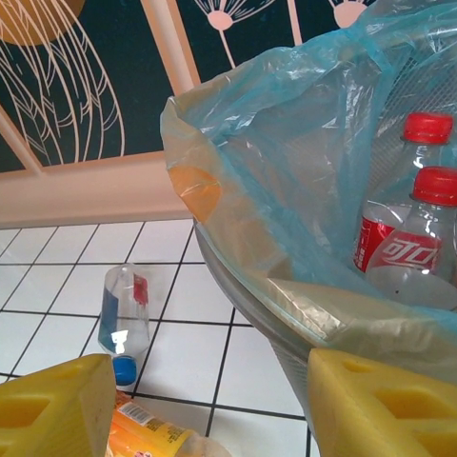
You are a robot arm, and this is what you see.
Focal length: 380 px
Prompt: Claim one: the blue-capped bottle at (123, 323) sits left of the red-capped bottle at (427, 130). Claim two: the blue-capped bottle at (123, 323) sits right of the red-capped bottle at (427, 130). Which claim is false, the second claim or the first claim? Return JSON.
Response: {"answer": "the second claim"}

Prompt: To make the red-capped bottle at (427, 130)'s bounding box enclose the blue-capped bottle at (123, 323) as well, do you extend it on the left or right side? Return JSON.
Response: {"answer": "left"}

Prompt: Looking from the bottom of the picture upward, is the blue-capped bottle at (123, 323) seen earlier than the red-capped bottle at (427, 130)? Return JSON.
Response: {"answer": "yes"}

Prompt: Scanning upward from the bottom edge of the image, which of the blue-capped bottle at (123, 323) or the red-capped bottle at (427, 130) do you hit first? Return JSON.
Response: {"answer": "the blue-capped bottle"}

